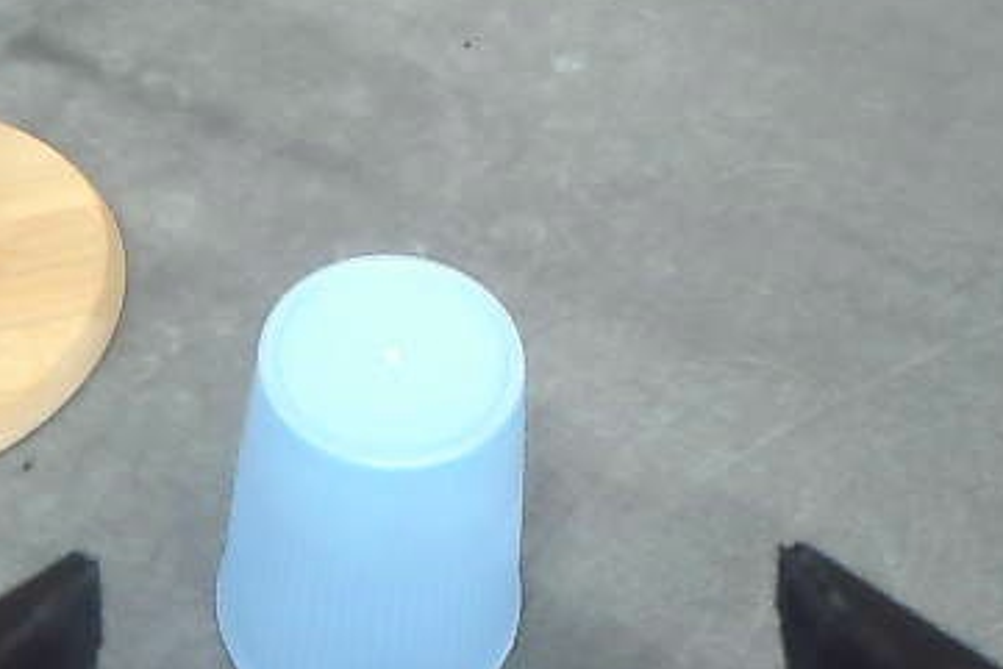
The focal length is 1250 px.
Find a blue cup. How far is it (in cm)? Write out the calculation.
Position in the image: (370, 570)
Opposite edges: (234, 492), (520, 501)
Size in the image = √((520 - 234)² + (501 - 492)²) = 286 px
Actual size ≈ 6.5 cm
Depth = focal length × actual size / size in the image = 1250 × 6.5 / 286 = 28.4 cm
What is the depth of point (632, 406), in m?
0.395
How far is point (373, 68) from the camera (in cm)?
48.6
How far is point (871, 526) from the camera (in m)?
0.375
